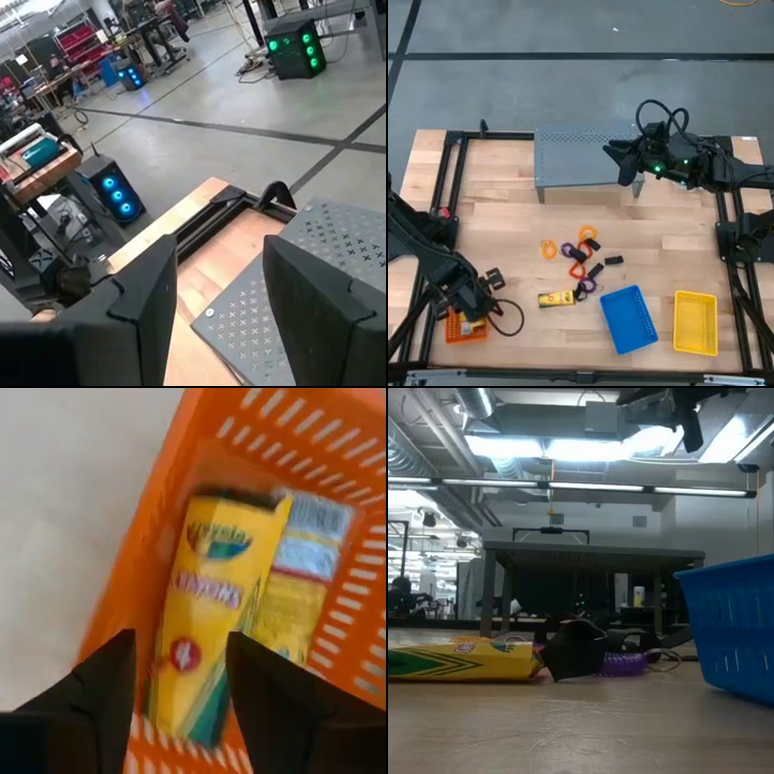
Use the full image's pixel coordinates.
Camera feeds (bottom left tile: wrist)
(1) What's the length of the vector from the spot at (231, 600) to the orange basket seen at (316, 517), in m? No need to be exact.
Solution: 0.06
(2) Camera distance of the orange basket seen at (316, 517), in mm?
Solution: 174
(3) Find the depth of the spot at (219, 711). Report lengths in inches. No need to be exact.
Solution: 6
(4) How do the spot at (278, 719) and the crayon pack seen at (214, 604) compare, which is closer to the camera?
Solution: spot at (278, 719)
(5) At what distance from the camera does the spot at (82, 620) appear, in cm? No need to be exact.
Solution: 17
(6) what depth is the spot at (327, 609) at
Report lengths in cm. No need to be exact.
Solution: 20
